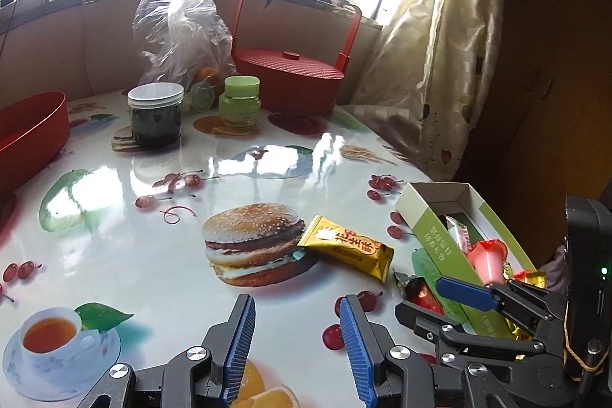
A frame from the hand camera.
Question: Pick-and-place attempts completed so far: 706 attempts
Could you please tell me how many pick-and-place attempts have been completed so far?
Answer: 706 attempts

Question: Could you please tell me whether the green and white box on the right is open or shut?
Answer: It is open.

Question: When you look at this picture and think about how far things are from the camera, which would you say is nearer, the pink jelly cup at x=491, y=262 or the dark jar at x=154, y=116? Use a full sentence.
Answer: In this photo, of the pink jelly cup at x=491, y=262 and the dark jar at x=154, y=116, the one closer to the camera is the pink jelly cup.

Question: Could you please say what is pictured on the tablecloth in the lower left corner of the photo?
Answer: It is a printed picture of a cup of tea on a saucer.

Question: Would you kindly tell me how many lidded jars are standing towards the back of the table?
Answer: There are two lidded jars towards the back of the table.

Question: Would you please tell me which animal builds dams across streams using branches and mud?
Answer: The beaver builds dams across streams using branches and mud.

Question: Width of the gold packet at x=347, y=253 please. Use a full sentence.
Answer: The physical width of the gold packet at x=347, y=253 comes out to 28 mm.

